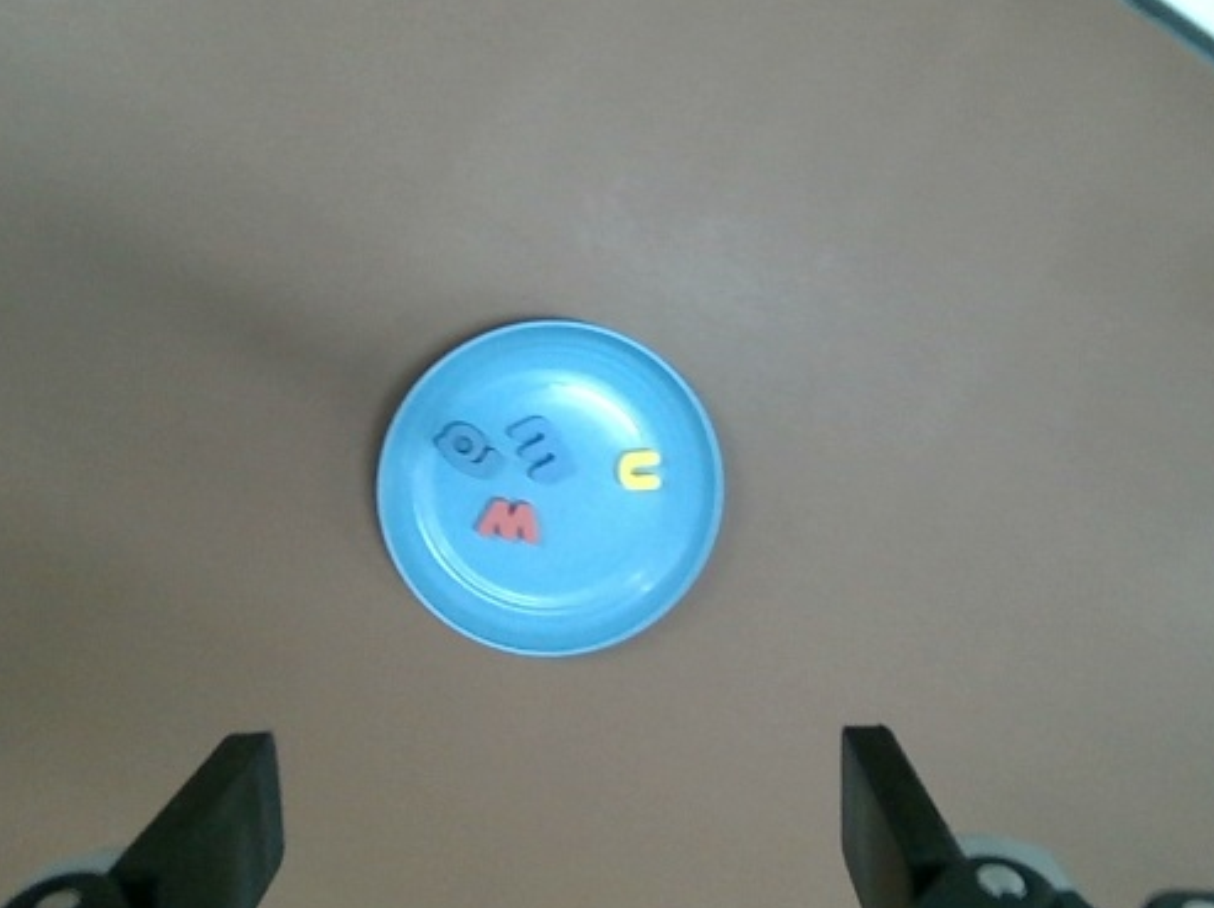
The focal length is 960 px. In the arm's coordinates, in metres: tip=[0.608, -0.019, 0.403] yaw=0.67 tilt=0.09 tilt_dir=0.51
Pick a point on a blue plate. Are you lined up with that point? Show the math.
Blue plate: at (552, 471)
Spot straight below the gripper: (538, 409)
Offset right in the picture ≈ 0.007 m
Offset up in the picture ≈ -0.036 m
Picture right, in the arm's axes = (cos(yaw), sin(yaw)) = (cos(0.67), sin(0.67)) = (0.784, 0.621)
Picture up, in the arm's axes = (-sin(yaw), cos(yaw)) = (-0.621, 0.784)
Move = offset right · picture right + offset up · picture up = 0.007 · (0.784, 0.621) + (-0.036) · (-0.621, 0.784) = (0.028, -0.024) m
Goal = tip + move = (0.608, -0.019) + (0.028, -0.024) = (0.636, -0.043) m
Distance to move = √(0.028² + (-0.024)²) = 0.037 m
Lined up (within 0.02 m)? 0.037 ≥ 0.02, so no
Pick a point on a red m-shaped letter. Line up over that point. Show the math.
Red m-shaped letter: at (508, 520)
Spot straight below the gripper: (538, 409)
Offset right in the picture ≈ -0.020 m
Offset up in the picture ≈ -0.065 m
Picture right, in the arm's axes = (cos(yaw), sin(yaw)) = (cos(0.67), sin(0.67)) = (0.784, 0.621)
Picture up, in the arm's axes = (-sin(yaw), cos(yaw)) = (-0.621, 0.784)
Move = offset right · picture right + offset up · picture up = -0.020 · (0.784, 0.621) + (-0.065) · (-0.621, 0.784) = (0.025, -0.063) m
Goal = tip + move = (0.608, -0.019) + (0.025, -0.063) = (0.633, -0.082) m
Distance to move = √(0.025² + (-0.063)²) = 0.068 m
Already lined up (within 0.02 m)? 0.068 ≥ 0.02, so no
